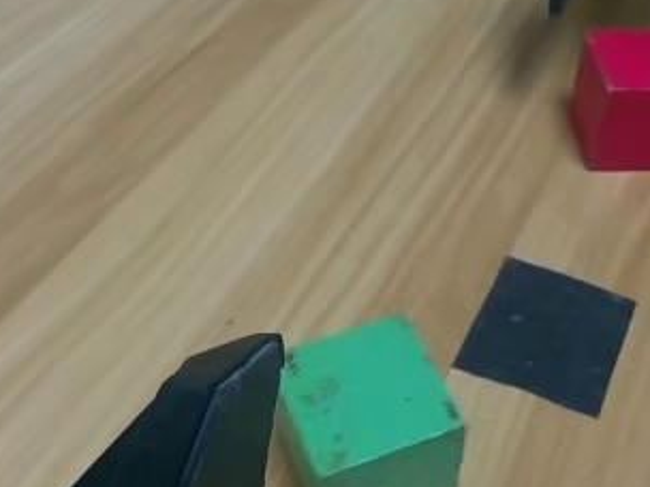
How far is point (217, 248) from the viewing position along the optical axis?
1.017 ft

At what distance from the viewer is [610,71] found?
12.18 inches

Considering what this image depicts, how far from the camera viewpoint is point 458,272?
0.968ft

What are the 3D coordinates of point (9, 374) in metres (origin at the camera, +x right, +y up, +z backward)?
(-0.095, -0.041, -0.274)

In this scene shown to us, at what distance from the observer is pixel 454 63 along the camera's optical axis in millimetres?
386

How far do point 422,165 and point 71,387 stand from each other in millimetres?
153

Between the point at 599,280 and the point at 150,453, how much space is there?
230 mm

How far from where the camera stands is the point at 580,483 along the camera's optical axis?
0.757 feet

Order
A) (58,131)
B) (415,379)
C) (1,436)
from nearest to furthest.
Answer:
(415,379) < (1,436) < (58,131)

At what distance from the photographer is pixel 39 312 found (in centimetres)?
29.2

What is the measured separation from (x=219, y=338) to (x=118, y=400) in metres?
0.036

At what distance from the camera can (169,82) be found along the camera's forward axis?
0.382m

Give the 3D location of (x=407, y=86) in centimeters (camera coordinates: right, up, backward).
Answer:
(3.7, 6.8, -37.4)

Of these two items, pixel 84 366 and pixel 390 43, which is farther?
pixel 390 43

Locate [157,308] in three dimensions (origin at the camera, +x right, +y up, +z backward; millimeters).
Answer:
(-54, -22, -291)

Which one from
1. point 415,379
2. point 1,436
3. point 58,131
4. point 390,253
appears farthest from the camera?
point 58,131

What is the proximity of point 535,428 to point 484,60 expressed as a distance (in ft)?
0.644

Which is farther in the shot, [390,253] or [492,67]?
[492,67]

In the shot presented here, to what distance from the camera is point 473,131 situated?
350 millimetres

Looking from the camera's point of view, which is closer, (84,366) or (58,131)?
(84,366)

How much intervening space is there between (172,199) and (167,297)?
49mm

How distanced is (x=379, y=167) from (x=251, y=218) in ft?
0.181

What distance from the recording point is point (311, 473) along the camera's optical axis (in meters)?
0.208
